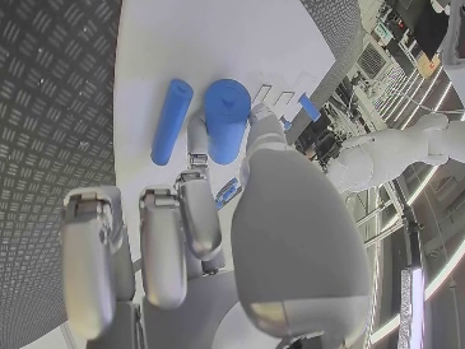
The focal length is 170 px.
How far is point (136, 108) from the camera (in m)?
0.089
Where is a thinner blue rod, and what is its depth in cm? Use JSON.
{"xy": [170, 121], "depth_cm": 9.5}
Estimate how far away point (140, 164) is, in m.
0.126
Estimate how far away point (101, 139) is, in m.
0.086
